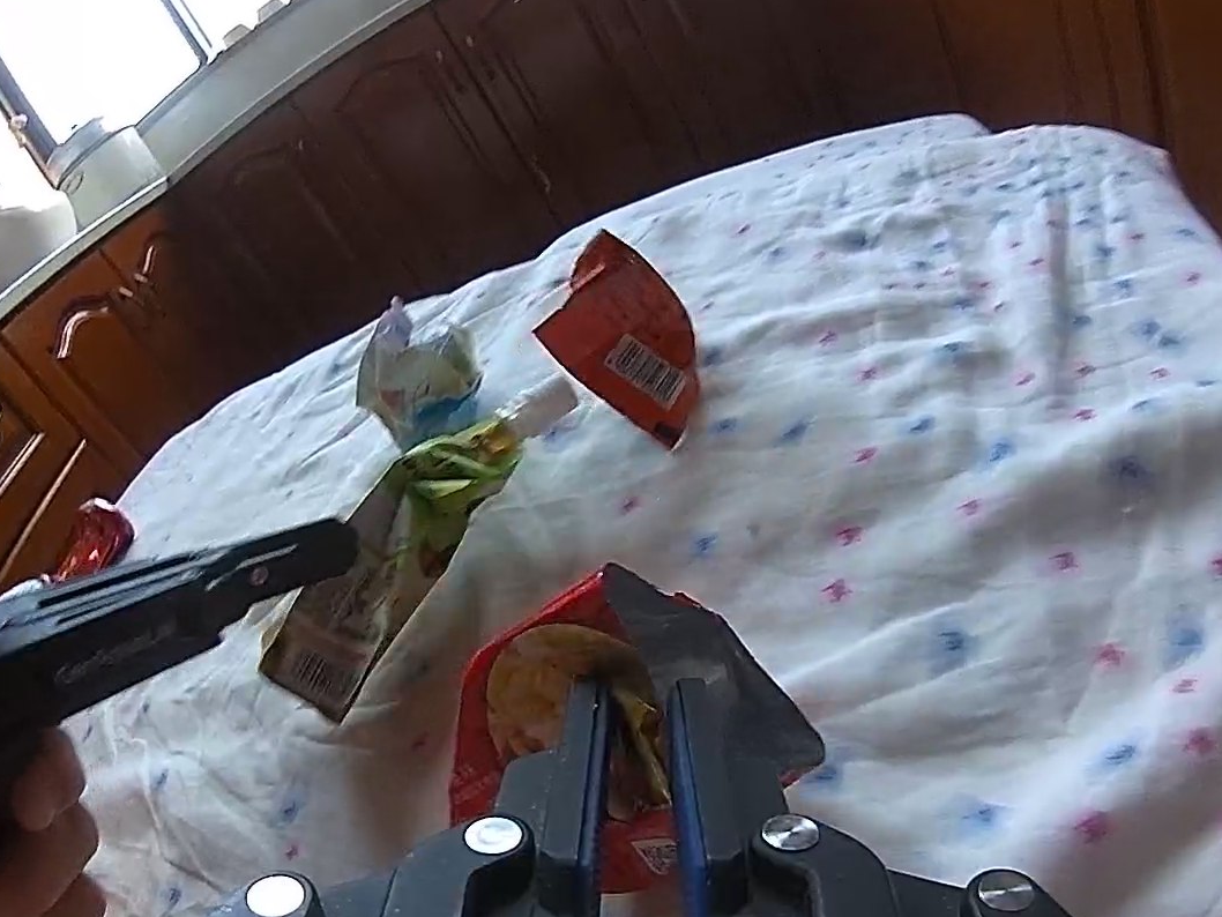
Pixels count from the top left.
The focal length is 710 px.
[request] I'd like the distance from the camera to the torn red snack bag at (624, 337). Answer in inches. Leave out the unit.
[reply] 9.6
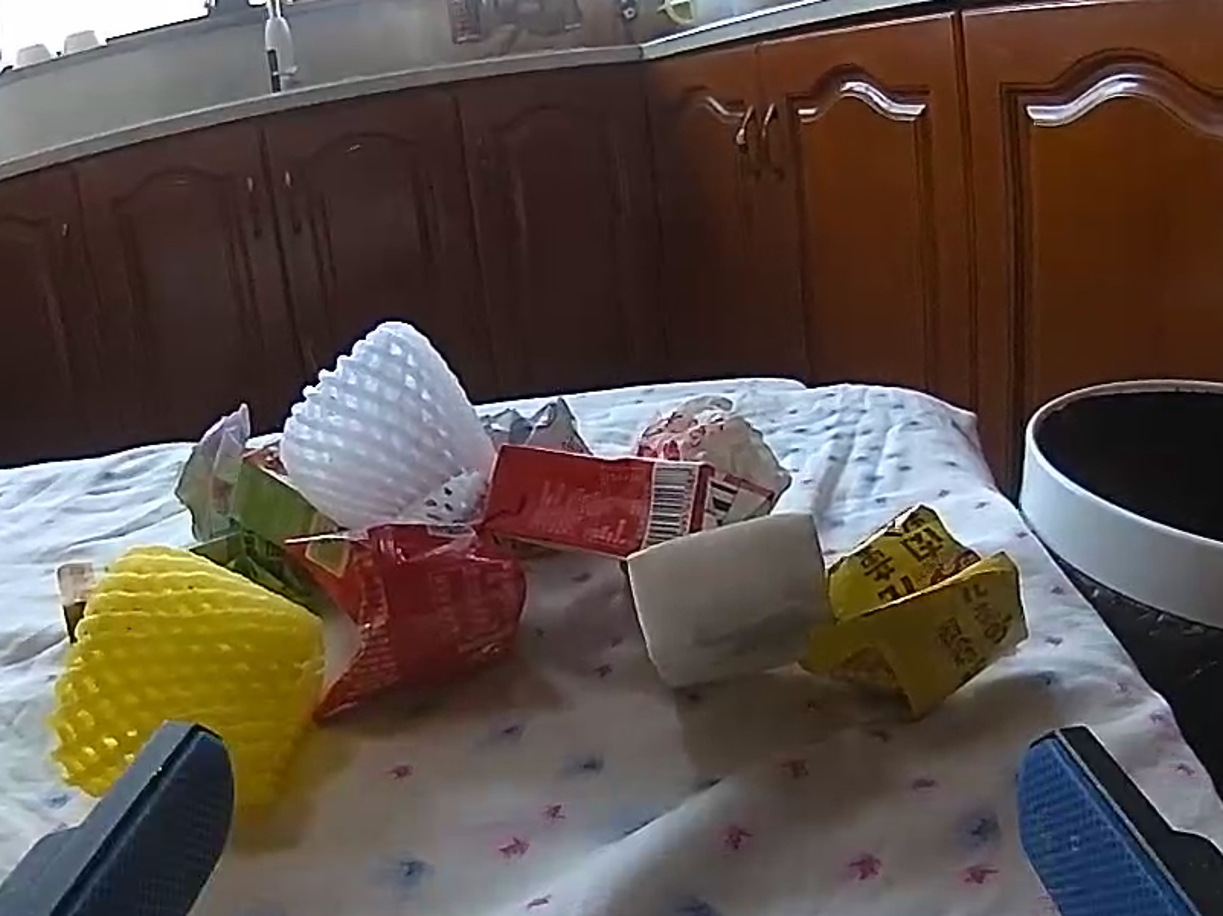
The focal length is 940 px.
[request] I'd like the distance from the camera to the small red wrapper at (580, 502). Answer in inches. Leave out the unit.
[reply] 11.8
